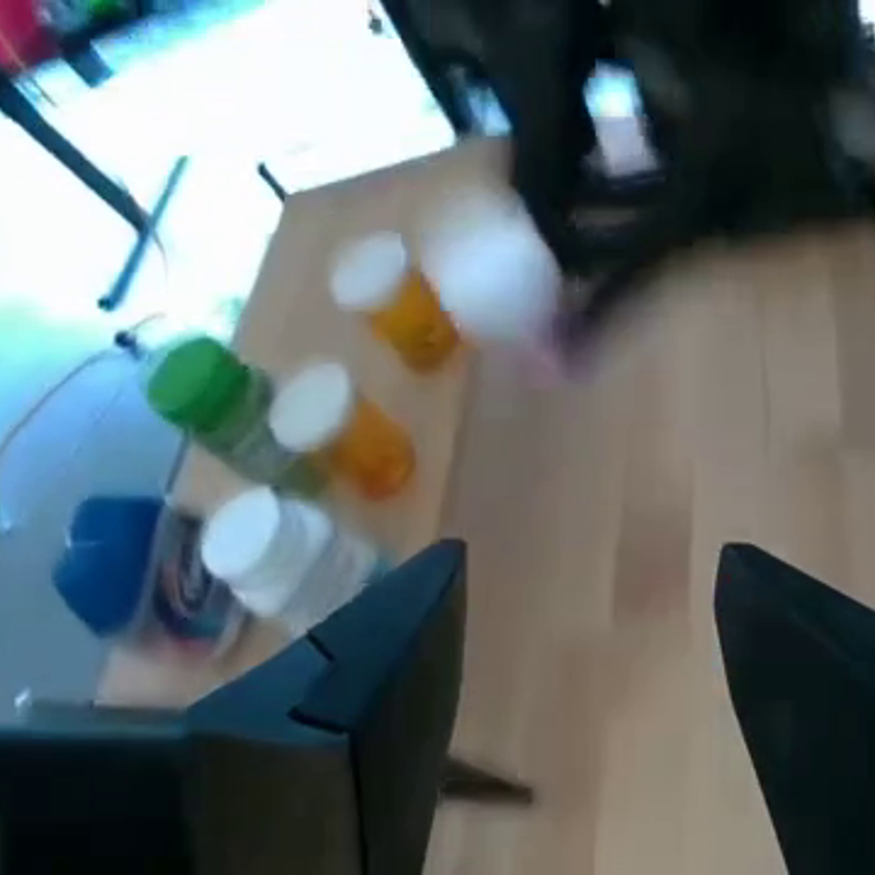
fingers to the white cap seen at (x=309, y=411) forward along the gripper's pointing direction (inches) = 10
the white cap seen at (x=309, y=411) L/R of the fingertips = left
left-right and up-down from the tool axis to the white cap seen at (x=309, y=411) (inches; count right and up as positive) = (-4, -2)
